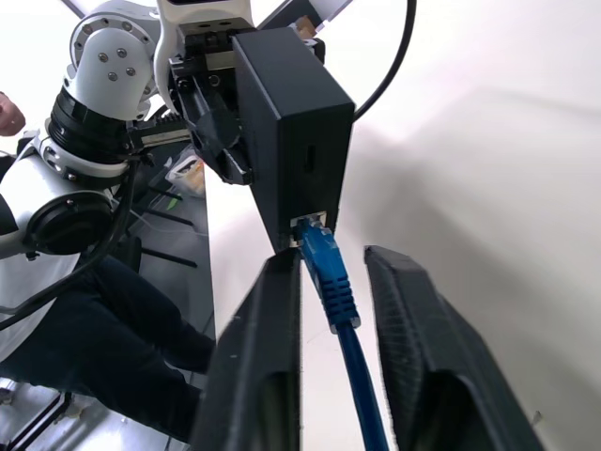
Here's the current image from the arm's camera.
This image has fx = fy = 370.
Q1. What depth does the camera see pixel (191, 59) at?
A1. Somewhere near 6.6 in.

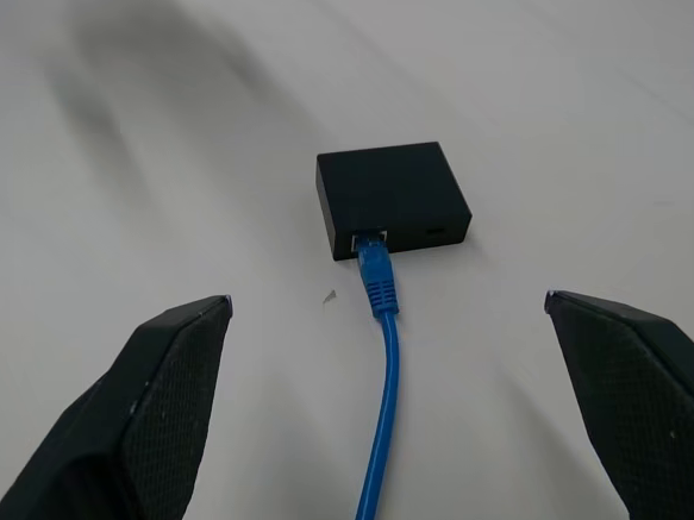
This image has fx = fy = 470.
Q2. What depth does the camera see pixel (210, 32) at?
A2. Somewhere near 10.9 in.

